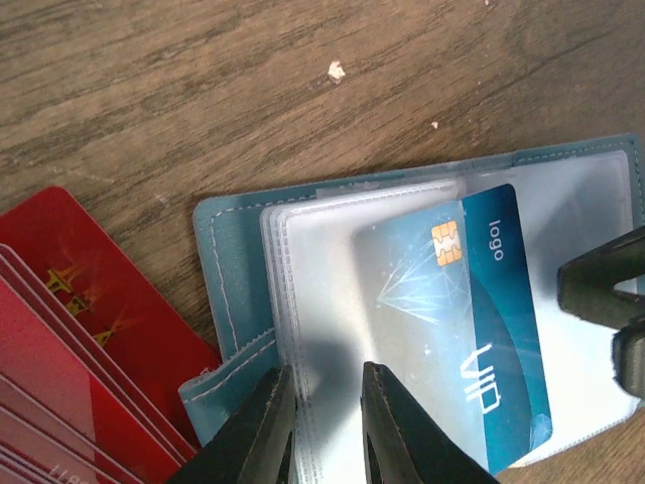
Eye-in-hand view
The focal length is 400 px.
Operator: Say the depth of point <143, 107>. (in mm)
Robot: 89
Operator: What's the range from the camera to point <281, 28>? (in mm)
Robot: 101
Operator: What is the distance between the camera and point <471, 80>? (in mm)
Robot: 126
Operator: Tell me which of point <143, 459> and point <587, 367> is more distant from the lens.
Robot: point <587, 367>
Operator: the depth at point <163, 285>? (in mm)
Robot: 93
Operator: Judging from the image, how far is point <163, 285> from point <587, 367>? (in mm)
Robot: 137
